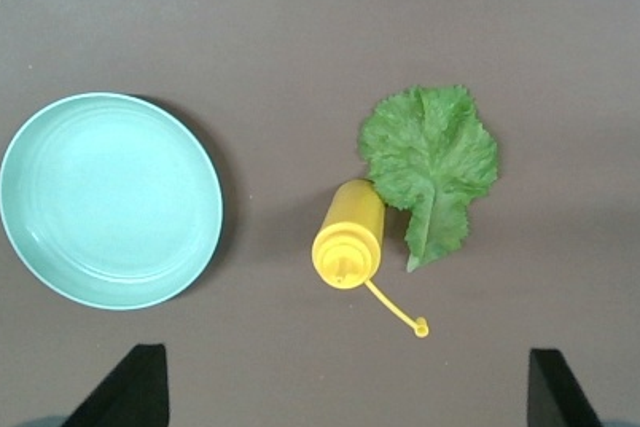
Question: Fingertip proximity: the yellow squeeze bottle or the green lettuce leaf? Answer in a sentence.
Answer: Weighing the yellow squeeze bottle against the green lettuce leaf, the one closer to the hand is the yellow squeeze bottle.

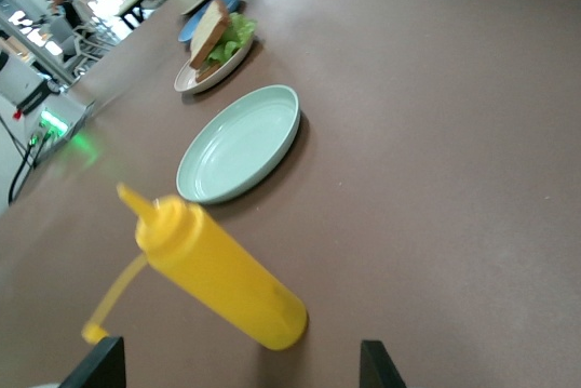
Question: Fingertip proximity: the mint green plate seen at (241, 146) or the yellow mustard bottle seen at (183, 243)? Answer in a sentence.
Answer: Weighing the mint green plate against the yellow mustard bottle, the one closer to the hand is the yellow mustard bottle.

